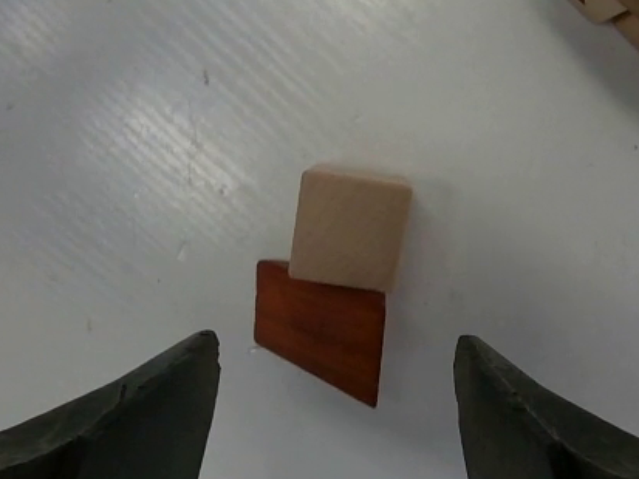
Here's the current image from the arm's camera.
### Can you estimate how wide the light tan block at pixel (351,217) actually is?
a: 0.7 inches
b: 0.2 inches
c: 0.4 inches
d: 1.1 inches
d: 1.1 inches

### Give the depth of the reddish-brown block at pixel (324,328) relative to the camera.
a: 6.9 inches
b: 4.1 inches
a: 6.9 inches

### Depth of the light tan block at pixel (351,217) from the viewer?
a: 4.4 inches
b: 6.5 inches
b: 6.5 inches

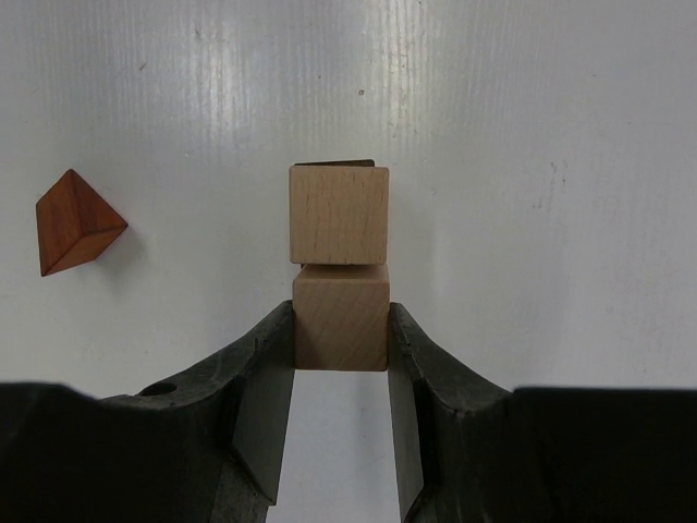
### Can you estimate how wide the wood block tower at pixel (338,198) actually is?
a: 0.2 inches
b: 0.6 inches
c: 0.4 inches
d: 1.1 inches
d: 1.1 inches

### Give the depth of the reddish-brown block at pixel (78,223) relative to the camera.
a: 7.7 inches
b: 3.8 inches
a: 7.7 inches

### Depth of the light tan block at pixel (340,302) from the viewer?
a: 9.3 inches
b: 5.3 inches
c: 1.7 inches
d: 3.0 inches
b: 5.3 inches

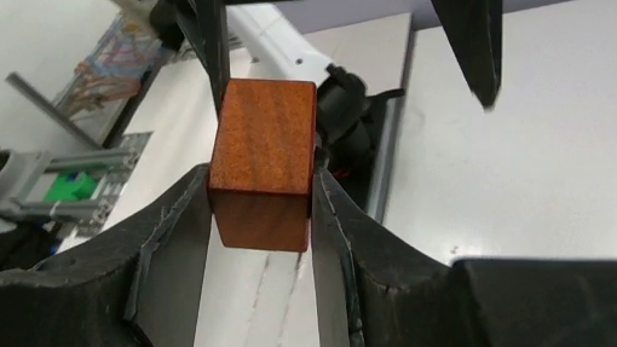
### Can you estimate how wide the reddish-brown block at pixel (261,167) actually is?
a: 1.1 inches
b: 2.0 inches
a: 1.1 inches

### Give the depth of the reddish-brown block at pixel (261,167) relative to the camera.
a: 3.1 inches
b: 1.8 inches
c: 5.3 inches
c: 5.3 inches

